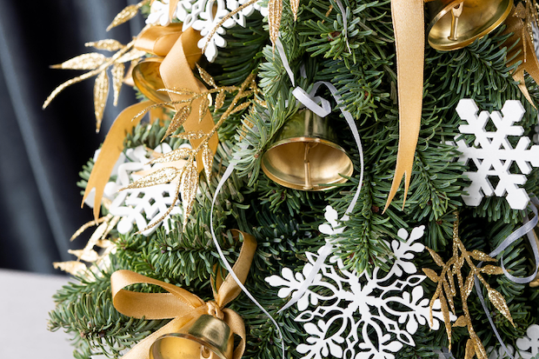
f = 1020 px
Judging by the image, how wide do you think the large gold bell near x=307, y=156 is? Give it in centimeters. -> 3.8 cm
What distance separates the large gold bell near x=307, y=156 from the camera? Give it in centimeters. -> 46.1 cm
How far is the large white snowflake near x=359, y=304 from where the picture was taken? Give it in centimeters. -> 46.7 cm
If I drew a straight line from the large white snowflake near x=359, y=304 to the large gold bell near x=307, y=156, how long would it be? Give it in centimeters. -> 7.3 cm
